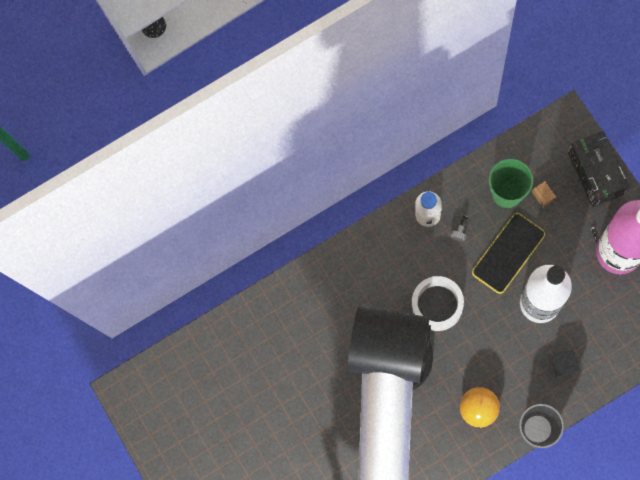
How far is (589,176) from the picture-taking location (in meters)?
2.507

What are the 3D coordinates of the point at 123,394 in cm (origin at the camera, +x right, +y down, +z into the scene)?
(-37.3, 29.3, 255.6)

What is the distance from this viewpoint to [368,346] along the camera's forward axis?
79.31 inches

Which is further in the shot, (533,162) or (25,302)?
(25,302)

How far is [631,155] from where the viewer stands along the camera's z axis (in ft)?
10.855

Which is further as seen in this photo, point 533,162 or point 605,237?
point 533,162

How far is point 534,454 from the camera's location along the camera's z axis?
3178 millimetres

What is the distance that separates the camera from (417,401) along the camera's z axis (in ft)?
8.247

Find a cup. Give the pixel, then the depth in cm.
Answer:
(510, 182), 258.3 cm

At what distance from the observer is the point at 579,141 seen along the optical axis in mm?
2522

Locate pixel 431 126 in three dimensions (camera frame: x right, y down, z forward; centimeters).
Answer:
(26.4, -26.9, 318.8)

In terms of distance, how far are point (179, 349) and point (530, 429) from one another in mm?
676

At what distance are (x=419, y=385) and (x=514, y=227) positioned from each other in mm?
352

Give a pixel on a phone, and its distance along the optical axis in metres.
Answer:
(508,253), 2.550 metres

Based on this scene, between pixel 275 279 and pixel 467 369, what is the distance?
0.403 meters

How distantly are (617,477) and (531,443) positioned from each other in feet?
2.756

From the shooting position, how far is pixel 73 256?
2576 mm

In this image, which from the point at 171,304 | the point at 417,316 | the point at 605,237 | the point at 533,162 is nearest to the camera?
the point at 417,316

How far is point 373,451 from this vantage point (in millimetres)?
2078
